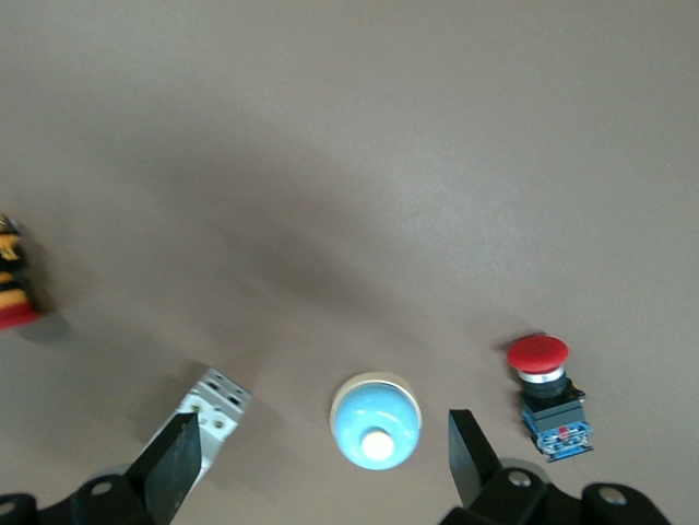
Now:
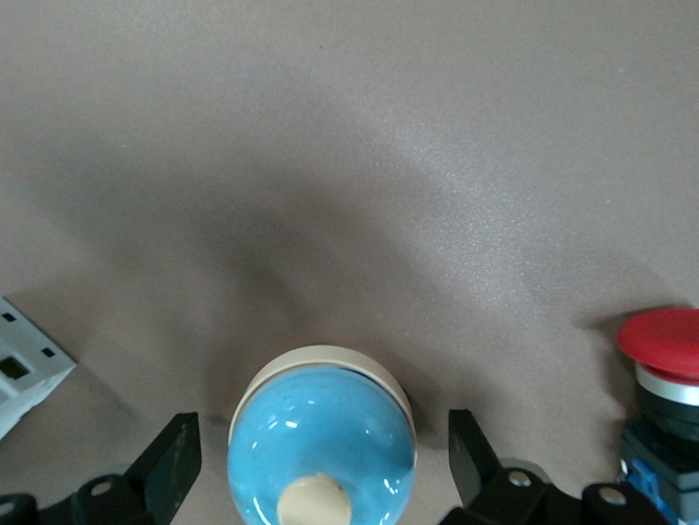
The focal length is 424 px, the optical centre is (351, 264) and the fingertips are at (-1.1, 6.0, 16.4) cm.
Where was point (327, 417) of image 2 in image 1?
[377, 406]
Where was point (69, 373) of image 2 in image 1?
[247, 402]
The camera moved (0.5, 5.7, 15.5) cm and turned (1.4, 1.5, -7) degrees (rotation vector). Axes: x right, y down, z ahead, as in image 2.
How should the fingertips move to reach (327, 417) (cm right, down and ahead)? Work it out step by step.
In image 1: (377, 406)
Lens distortion: small
Without the rotation = (377, 406) rotated by (-1.4, -1.5, 7) degrees = (348, 419)
Shift in x = 348 - 327 = 21 px
Pixels from centre = 348 - 351 = -3 px
Depth = (focal length * move right - pixels from centre * move ahead) / shift = (424 * 0.5 - (-3) * 15.5) / 21 = (212 - (-46.5)) / 21 = 258.5 / 21 = 12.3 cm
Right of the camera = (x - centre x) * depth / focal length = (327 - 351) * 12.3 / 424 = -0.7 cm
Down from the camera = (y - centre y) * depth / focal length = (417 - 264) * 12.3 / 424 = 4.4 cm
From the fingertips = (right, down, depth) - fingertips = (-0.7, 4.4, 12.3) - (-1.1, 6.0, 16.4) = (0.4, -1.6, -4.1) cm
Between the fingers? no
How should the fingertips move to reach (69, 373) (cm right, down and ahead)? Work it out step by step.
In image 1: (247, 402)
Lens distortion: small
Without the rotation = (247, 402) rotated by (-1.4, -1.5, 7) degrees = (217, 400)
Shift in x = 217 - 69 = 148 px
Pixels from centre = 217 - 351 = -134 px
Depth = (focal length * move right - pixels from centre * move ahead) / shift = (424 * 0.5 - (-134) * 15.5) / 148 = (212 - (-2077)) / 148 = 2289 / 148 = 15.5 cm
Right of the camera: about -10.5 cm
Down from the camera: about 4.0 cm
From the fingertips = (right, down, depth) - fingertips = (-10.5, 4.0, 15.5) - (-1.1, 6.0, 16.4) = (-9.4, -2.0, -0.9) cm
Between the fingers? no
